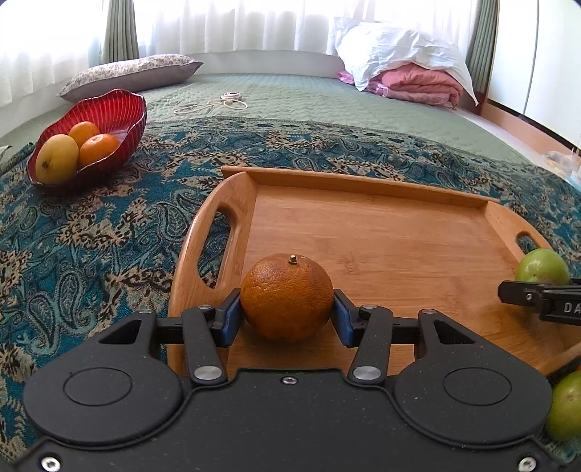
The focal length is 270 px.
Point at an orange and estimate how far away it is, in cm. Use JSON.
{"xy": [286, 296], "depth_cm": 12.1}
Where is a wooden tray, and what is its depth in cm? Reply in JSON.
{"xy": [381, 224], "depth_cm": 26.0}
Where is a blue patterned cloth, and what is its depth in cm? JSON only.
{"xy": [91, 236], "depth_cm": 21.8}
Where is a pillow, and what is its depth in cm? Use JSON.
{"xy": [134, 72], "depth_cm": 89.6}
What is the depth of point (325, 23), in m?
1.20
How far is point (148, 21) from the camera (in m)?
1.10
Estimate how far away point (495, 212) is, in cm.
28.6
